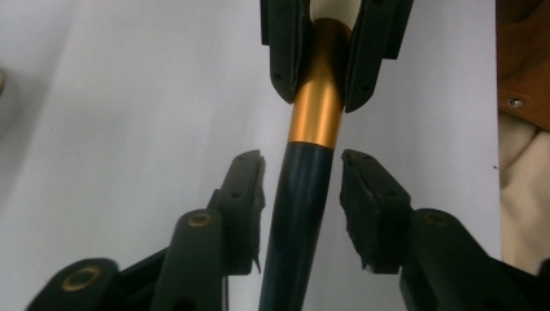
The camera is separated from the gold ferrule by ninety-four millimetres.
Edge to edge, the gold ferrule spans fourteen millimetres.
